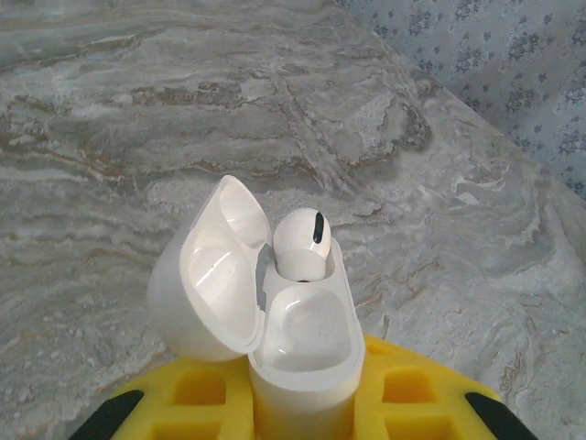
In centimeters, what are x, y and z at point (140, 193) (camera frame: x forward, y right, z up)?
(28.4, -11.9, 2.1)

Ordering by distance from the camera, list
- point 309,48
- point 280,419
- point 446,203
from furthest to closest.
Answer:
point 309,48
point 446,203
point 280,419

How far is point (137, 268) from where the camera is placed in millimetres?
250

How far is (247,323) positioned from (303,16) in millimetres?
611

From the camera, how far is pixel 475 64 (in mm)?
606

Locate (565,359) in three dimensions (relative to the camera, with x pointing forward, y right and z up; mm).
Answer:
(354, 273, -139)

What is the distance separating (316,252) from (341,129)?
1.233 ft

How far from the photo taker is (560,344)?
363mm

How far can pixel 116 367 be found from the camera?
0.212m

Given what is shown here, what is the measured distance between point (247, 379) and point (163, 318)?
1.9 cm

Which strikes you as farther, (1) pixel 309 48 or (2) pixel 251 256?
(1) pixel 309 48

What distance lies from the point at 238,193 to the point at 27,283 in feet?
0.678

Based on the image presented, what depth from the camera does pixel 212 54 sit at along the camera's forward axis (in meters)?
0.424

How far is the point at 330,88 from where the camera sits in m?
0.478

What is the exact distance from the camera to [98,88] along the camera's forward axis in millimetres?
329

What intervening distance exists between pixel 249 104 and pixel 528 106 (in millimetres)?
478

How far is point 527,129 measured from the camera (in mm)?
598

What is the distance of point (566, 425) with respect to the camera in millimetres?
308

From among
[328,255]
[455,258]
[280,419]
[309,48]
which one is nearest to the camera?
[280,419]

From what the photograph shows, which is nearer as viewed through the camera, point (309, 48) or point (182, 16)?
point (182, 16)

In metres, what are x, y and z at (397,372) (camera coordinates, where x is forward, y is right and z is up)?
(0.068, 0.020, -0.029)

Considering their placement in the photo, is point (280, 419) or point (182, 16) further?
point (182, 16)

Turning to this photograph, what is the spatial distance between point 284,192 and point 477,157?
13.17 inches
